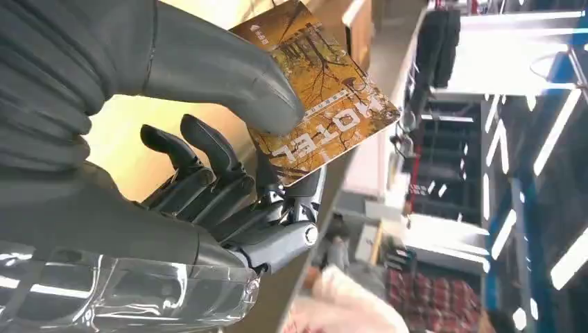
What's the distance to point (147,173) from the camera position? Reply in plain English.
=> Measured from the camera, point (147,173) is 42.0 centimeters away.
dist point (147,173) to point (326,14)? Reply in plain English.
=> distance from point (147,173) to point (326,14) is roughly 49.1 centimeters
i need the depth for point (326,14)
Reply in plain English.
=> In this image, the depth of point (326,14) is roughly 64.4 centimeters.
